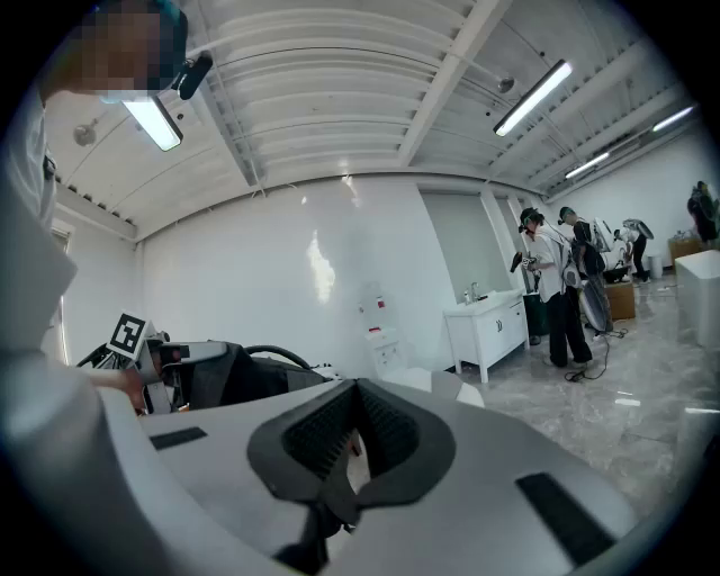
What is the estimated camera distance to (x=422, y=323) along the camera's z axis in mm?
1859

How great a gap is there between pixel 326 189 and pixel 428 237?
4.555ft

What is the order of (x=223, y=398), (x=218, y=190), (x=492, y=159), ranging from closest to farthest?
(x=223, y=398) → (x=218, y=190) → (x=492, y=159)

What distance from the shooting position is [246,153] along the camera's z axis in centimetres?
124.5

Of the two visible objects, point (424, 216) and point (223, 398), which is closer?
point (223, 398)

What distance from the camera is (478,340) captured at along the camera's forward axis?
145.1 cm

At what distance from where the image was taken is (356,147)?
164.2cm

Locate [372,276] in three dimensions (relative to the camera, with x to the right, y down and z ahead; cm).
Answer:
(14.5, -19.2, 182.2)

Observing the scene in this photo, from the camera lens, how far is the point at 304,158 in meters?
1.595

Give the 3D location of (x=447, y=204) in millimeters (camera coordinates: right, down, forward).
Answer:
(1387, -1423, 2339)

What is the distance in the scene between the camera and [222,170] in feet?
4.223

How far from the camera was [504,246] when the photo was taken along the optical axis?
2444mm

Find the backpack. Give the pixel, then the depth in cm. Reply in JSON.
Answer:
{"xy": [237, 377], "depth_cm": 23.3}

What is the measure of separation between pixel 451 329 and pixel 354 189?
80.87 inches

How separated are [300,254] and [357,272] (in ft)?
2.062

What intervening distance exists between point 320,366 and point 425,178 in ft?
9.396

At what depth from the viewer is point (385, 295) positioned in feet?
5.972

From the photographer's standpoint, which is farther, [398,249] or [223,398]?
[398,249]
